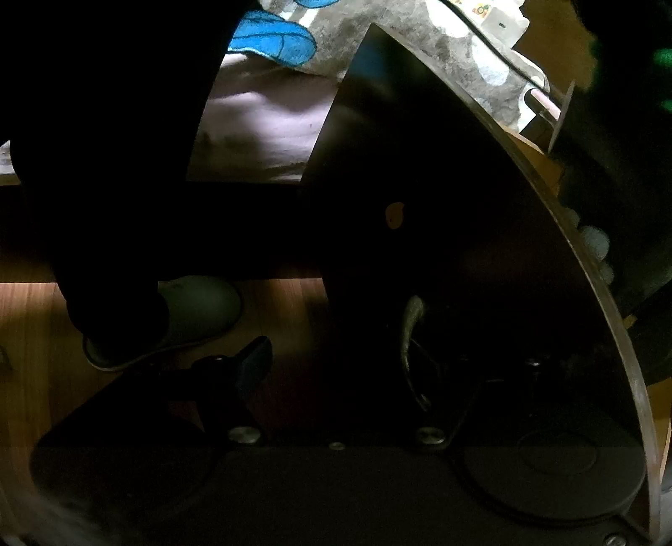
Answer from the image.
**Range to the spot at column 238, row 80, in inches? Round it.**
9

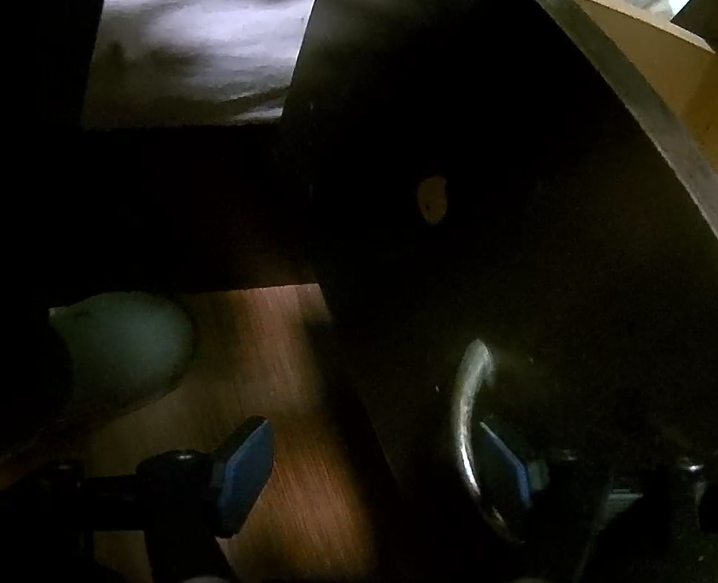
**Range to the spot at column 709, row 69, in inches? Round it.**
11

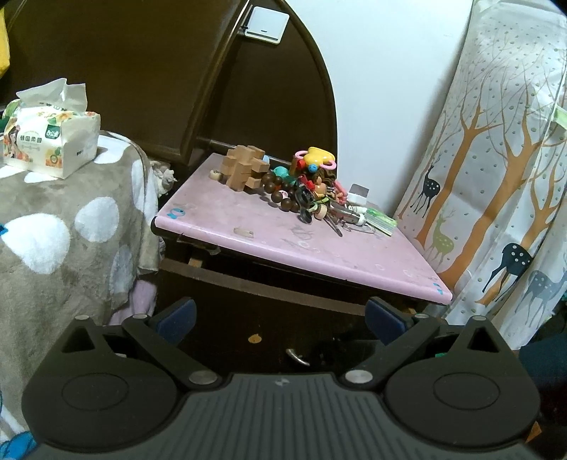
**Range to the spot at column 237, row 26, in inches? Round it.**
15

